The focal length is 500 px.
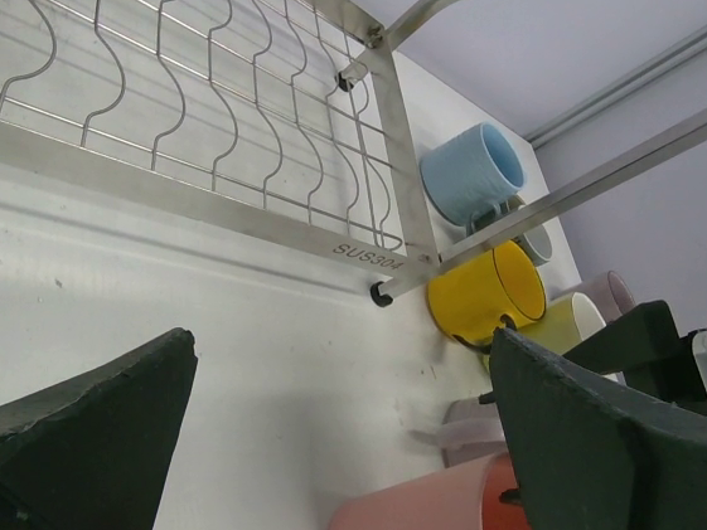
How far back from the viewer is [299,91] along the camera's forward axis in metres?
0.496

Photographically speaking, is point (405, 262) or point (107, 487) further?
point (405, 262)

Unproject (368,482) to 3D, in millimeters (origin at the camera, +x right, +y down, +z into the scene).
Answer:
(11, 159, 355)

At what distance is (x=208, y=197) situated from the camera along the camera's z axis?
0.268m

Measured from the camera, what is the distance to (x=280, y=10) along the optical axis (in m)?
0.533

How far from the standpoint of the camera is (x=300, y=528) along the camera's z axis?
30.3 cm

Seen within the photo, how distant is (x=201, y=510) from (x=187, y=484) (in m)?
0.016

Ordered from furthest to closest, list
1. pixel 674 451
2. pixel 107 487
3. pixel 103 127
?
1. pixel 103 127
2. pixel 107 487
3. pixel 674 451

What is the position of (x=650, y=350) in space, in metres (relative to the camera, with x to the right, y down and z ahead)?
(0.115, 0.033, 0.192)

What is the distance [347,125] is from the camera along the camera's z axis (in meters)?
0.533

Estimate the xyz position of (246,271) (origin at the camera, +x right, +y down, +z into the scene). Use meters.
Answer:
(-0.077, 0.005, 0.356)

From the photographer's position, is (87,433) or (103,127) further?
(103,127)

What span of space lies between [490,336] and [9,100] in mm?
417

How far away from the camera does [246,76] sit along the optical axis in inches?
17.62

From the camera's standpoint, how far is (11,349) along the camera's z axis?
23.5 cm

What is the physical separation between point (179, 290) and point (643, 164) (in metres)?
0.304

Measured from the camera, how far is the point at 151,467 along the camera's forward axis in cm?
11.3

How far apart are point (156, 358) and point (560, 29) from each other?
2.760 ft

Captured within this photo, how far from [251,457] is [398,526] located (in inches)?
3.83

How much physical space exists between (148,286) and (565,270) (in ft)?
2.311

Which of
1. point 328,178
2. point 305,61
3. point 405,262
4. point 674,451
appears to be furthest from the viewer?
point 305,61

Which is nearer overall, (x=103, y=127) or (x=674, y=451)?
(x=674, y=451)

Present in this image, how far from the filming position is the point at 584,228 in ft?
3.021
